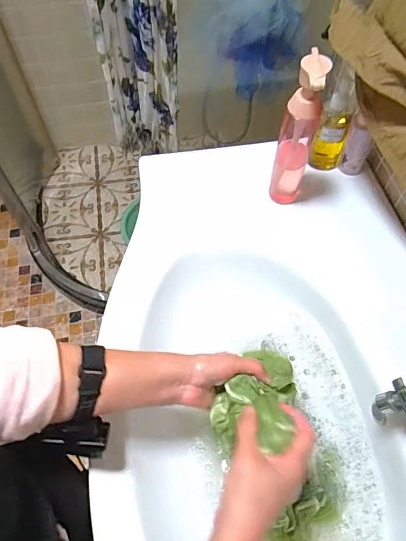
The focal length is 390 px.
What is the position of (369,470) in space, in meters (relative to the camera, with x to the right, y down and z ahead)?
(0.236, 0.284, 0.560)

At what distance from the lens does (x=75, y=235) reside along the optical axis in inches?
68.59

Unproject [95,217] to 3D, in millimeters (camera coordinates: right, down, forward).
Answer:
(-495, -245, 1815)

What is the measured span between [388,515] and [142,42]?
2.526 feet

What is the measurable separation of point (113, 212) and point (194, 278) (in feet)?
4.191

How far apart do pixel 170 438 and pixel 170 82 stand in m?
0.578

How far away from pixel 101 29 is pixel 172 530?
682 millimetres

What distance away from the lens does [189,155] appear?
742mm

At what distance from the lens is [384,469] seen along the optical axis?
0.550 meters

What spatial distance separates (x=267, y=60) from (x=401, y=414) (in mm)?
694

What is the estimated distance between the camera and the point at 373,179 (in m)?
0.727

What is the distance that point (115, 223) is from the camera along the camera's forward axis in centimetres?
177.8

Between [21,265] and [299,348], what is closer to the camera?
[299,348]

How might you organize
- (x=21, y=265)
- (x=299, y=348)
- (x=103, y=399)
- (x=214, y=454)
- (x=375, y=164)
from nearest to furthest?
(x=103, y=399) < (x=214, y=454) < (x=299, y=348) < (x=375, y=164) < (x=21, y=265)

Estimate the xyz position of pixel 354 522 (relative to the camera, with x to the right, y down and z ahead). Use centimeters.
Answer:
(20.2, 33.6, 52.7)

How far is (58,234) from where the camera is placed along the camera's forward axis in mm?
1750

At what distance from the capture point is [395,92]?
18.44 inches

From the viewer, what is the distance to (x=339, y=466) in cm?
55.8

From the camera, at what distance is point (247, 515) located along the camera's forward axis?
12.97 inches

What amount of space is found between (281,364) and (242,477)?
0.551 ft

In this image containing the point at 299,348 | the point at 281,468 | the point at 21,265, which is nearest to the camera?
the point at 281,468

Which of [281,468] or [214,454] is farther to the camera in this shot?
[214,454]

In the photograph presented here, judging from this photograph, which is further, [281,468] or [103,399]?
[103,399]
